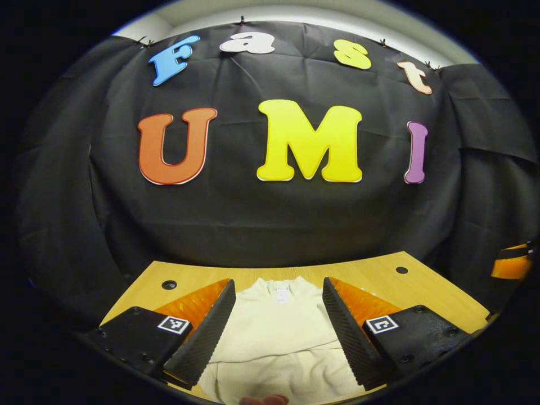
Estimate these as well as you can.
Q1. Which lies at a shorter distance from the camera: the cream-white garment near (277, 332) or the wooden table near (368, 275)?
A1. The cream-white garment

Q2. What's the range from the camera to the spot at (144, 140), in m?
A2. 0.497 metres

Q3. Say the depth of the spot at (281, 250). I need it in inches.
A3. 23.3 inches

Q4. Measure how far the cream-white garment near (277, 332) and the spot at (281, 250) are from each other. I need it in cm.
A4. 34.1 centimetres

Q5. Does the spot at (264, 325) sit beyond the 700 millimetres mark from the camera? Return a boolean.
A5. False

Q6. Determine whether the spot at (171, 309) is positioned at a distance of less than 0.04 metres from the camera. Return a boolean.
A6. False

